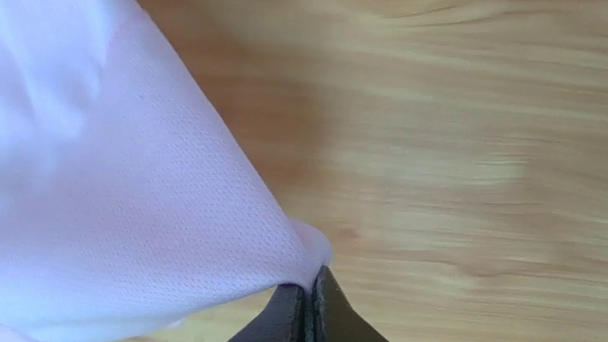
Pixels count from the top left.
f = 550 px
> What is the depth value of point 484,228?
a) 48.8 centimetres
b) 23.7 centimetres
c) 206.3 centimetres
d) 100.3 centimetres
b
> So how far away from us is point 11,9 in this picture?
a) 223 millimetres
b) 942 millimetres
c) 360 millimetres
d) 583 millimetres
a
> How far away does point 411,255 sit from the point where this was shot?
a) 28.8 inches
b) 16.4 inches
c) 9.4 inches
c
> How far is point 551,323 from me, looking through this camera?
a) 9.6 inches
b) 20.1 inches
a
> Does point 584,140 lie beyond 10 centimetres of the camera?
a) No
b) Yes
b
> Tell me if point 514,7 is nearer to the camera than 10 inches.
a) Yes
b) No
a
